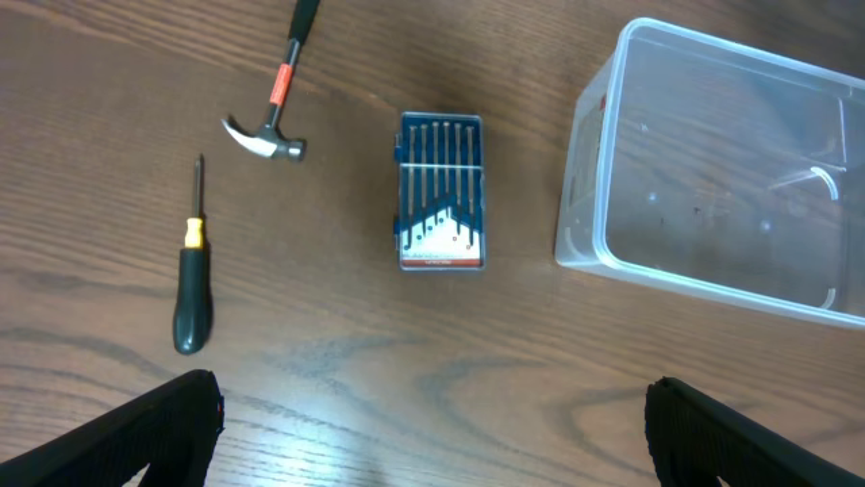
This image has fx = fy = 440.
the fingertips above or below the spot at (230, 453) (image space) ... above
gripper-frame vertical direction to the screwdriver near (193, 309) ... down
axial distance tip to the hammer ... 27.7 cm
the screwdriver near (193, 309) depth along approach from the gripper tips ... 19.1 cm
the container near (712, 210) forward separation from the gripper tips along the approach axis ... 30.7 cm
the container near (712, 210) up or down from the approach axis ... down
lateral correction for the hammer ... 13.5 cm to the left
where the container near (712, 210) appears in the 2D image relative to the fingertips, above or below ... above
